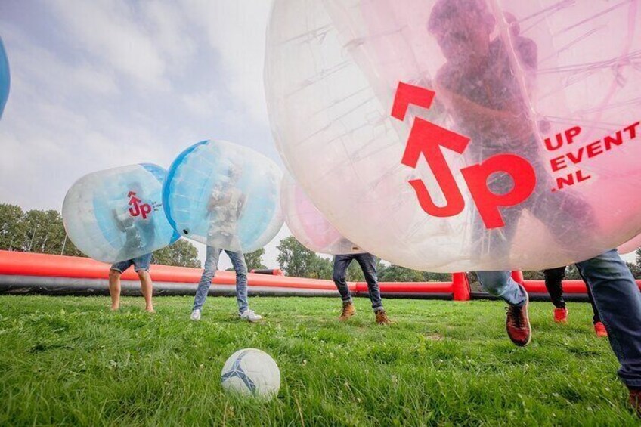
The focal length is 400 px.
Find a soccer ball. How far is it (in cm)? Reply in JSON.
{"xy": [251, 374], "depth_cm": 135.1}
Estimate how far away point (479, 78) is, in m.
0.992
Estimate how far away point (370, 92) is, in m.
1.073
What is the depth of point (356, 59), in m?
1.074
